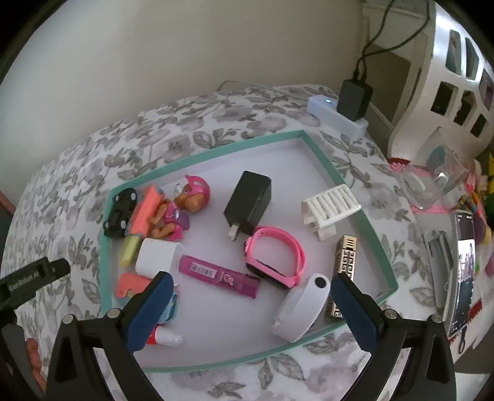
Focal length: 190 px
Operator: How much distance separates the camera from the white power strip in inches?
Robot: 10.4
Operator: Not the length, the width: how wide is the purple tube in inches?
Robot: 0.8
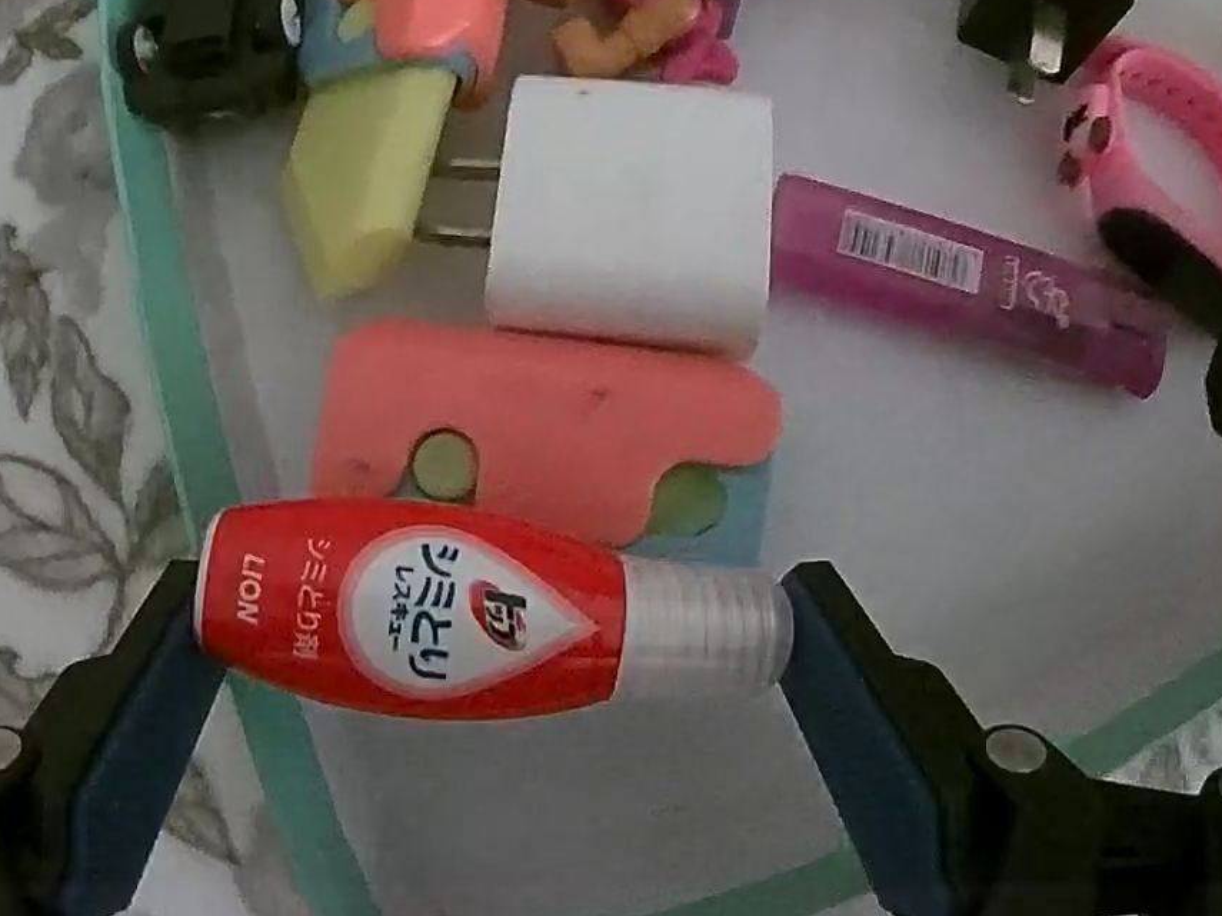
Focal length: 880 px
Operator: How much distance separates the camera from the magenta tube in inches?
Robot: 5.3
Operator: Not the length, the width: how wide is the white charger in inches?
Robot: 1.6
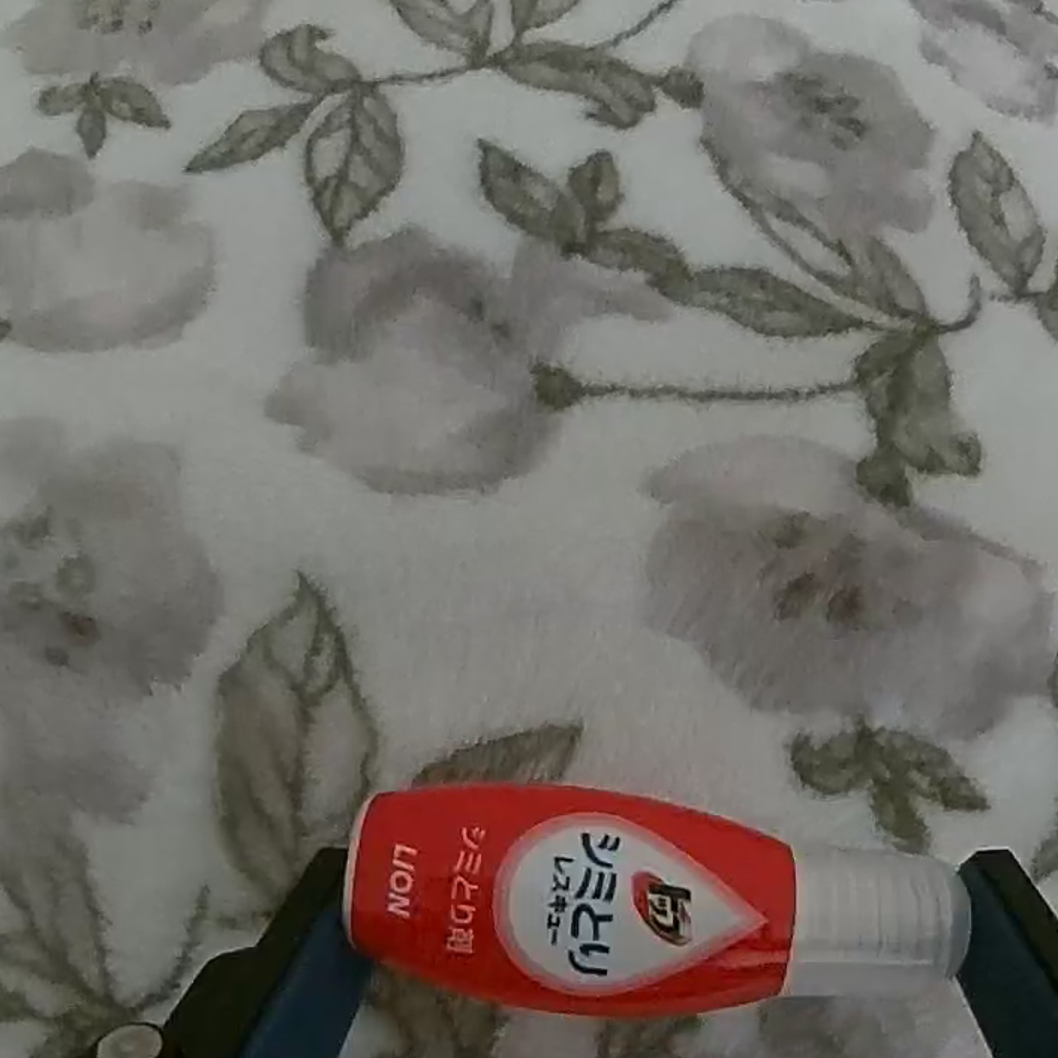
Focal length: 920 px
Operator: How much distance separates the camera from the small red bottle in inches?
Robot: 3.9
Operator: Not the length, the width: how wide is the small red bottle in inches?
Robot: 1.0
